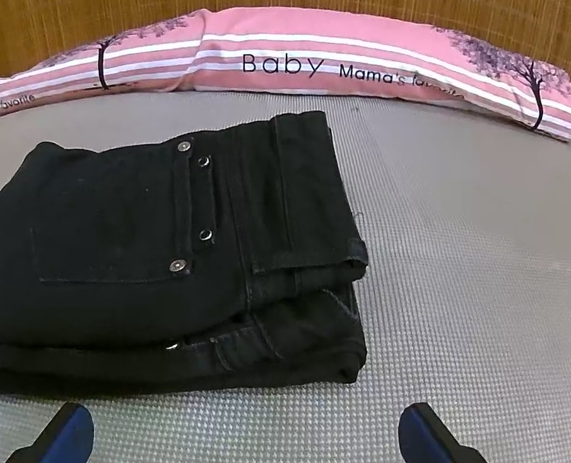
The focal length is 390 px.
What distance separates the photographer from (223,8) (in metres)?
0.594

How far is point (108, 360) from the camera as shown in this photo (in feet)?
0.584

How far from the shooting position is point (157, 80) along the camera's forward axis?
0.490 meters

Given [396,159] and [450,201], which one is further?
[396,159]

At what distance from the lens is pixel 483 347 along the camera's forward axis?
0.216m

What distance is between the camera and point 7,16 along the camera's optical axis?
54.9 centimetres

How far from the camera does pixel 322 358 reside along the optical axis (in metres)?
0.196

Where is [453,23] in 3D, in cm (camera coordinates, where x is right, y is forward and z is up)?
(29.8, 56.9, 37.6)

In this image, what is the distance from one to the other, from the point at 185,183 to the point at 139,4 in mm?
526

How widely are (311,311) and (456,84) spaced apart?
436mm

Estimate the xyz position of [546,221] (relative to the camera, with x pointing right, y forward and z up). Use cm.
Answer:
(26.7, 33.4, 2.2)

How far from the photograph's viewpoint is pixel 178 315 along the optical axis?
190mm

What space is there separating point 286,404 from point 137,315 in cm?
9.0

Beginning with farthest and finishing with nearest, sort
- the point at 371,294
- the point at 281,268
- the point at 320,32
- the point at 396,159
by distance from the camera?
the point at 320,32, the point at 396,159, the point at 371,294, the point at 281,268

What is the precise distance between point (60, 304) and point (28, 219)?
0.099 meters

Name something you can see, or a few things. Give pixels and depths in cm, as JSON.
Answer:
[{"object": "pants", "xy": [161, 261], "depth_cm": 21.7}]

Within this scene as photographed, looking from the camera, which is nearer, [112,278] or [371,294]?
[112,278]

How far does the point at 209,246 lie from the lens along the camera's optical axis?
8.79 inches
